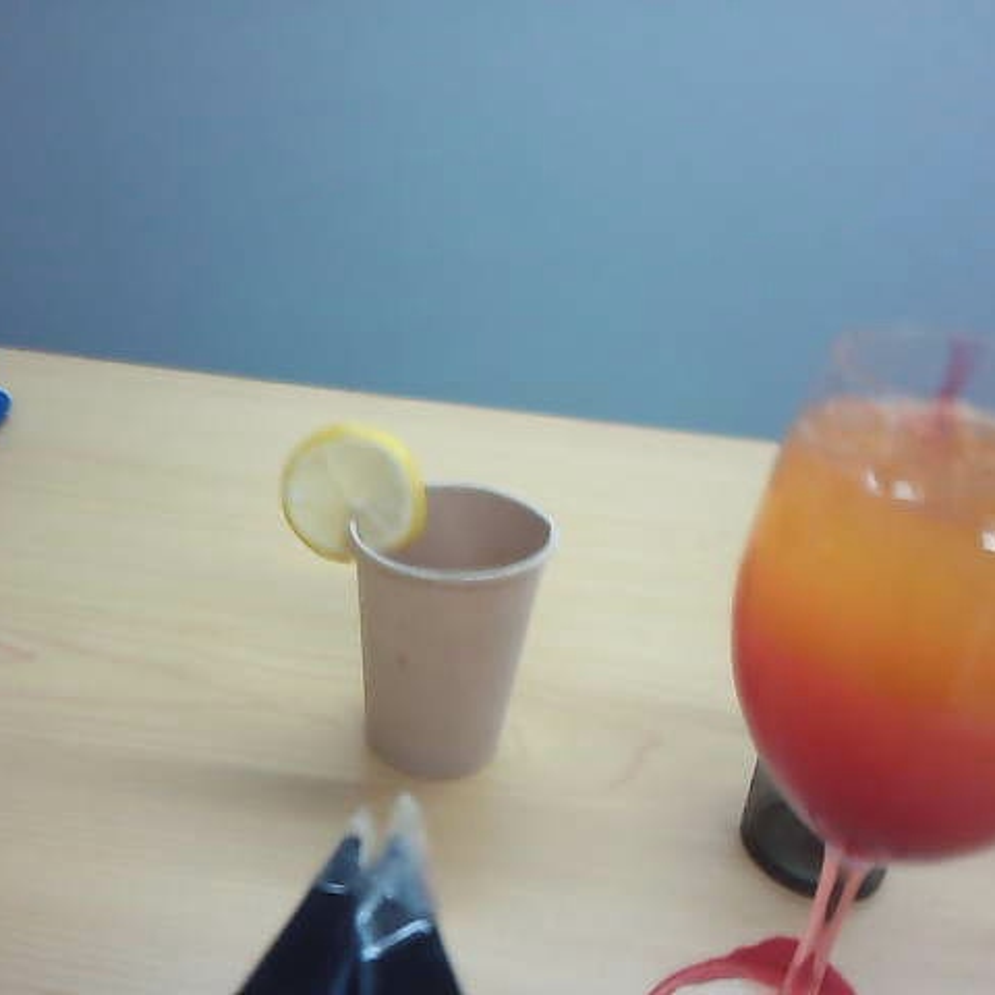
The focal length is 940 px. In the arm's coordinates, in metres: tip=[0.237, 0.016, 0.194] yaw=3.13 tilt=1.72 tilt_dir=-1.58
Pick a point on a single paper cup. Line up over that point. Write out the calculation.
Single paper cup: pixel (444, 633)
Where the gripper would land: below the image
Error right in the image ≈ 0.008 m
Error up in the image ≈ 0.202 m
Image right, in the arm's axes = (cos(yaw), sin(yaw)) = (cos(3.13), sin(3.13)) = (-1.000, 0.012)
Image up, in the arm's axes = (-sin(yaw), cos(yaw)) = (-0.012, -1.000)
Move = error right × image right + error up × image up = 0.008 × (-1.000, 0.012) + 0.202 × (-0.012, -1.000) = (-0.010, -0.202) m
New position = tip + move = (0.237, 0.016) + (-0.010, -0.202) = (0.227, -0.186) m
Length of the move = √((-0.010)² + (-0.202)²) = 0.202 m
Already lined up (within 0.02 m)? 0.202 ≥ 0.02, so no
